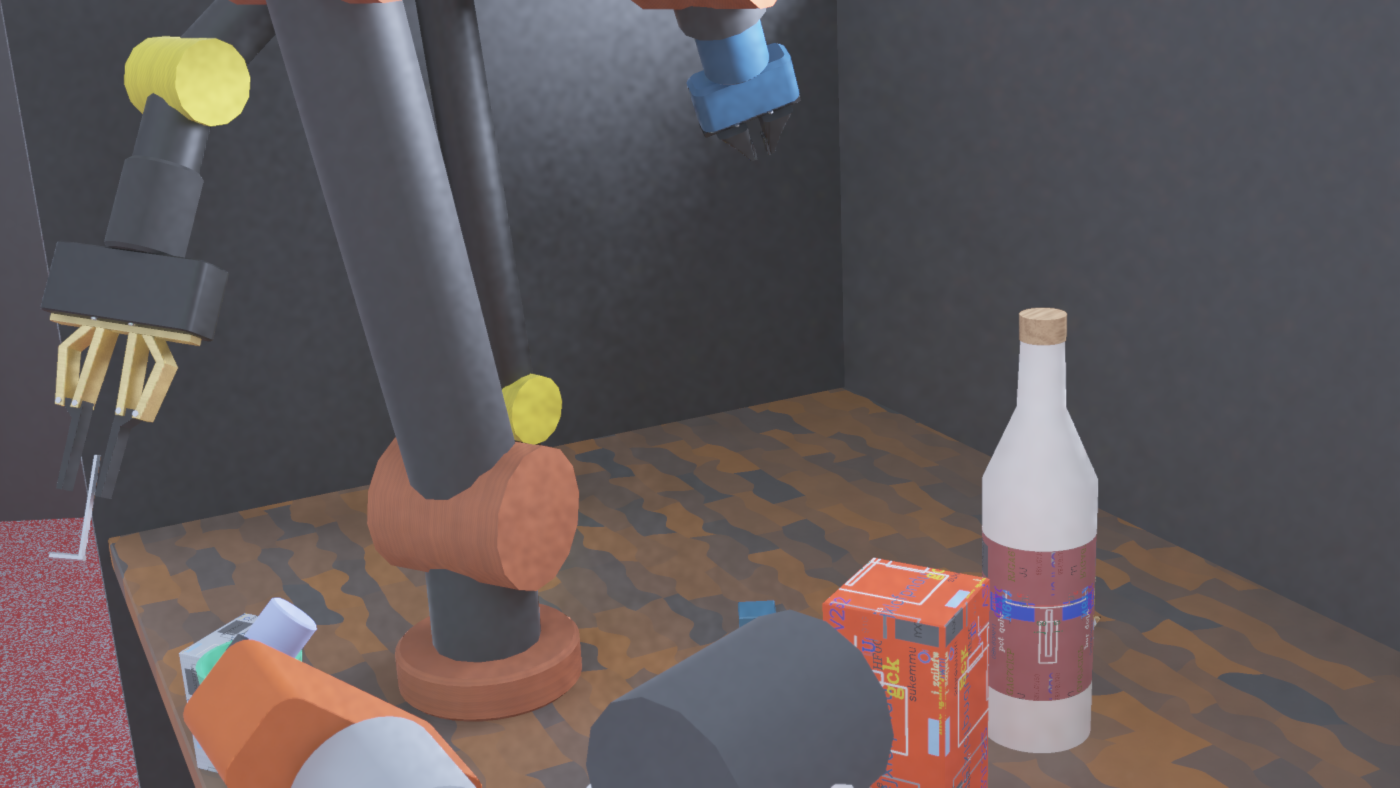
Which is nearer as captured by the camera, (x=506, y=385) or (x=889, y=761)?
(x=889, y=761)

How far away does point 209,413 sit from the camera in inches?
61.27

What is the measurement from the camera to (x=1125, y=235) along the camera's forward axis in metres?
1.395

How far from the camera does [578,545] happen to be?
1472 millimetres

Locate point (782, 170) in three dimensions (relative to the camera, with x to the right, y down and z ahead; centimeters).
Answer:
(9.2, -24.9, 177.5)

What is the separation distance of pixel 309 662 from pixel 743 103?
0.637 meters

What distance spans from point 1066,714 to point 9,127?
10.976 ft

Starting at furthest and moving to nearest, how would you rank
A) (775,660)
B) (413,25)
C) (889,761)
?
(413,25), (889,761), (775,660)

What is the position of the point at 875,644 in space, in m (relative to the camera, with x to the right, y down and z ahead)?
(0.096, 0.137, 0.873)

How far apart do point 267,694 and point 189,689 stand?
18.82 inches

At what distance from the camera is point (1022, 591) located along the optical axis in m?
1.057

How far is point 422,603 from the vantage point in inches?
53.83

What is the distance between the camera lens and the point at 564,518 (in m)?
1.192

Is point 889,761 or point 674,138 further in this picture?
point 674,138

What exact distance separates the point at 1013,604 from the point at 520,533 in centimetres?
34.9

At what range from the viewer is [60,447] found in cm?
397.2

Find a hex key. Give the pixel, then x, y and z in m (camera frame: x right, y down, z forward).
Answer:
(86, 519), at (-0.451, 0.092, 1.171)

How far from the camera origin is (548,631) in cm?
122.5
